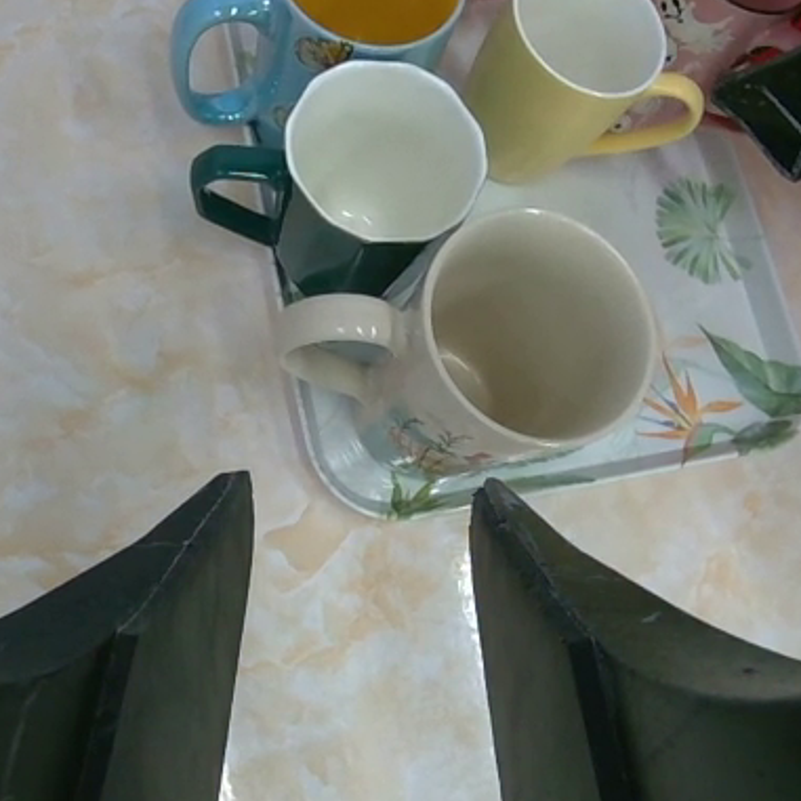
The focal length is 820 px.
Q: Moving the tray at x=730, y=394 away from the photo's centre by pushing: which side is the pusher on, right or left?
A: Left.
Q: If y increases upward from the bottom of the image, is the y of the dark green mug at x=379, y=167 minus the y of the beige mug at x=516, y=335 negative or positive?
A: Positive.
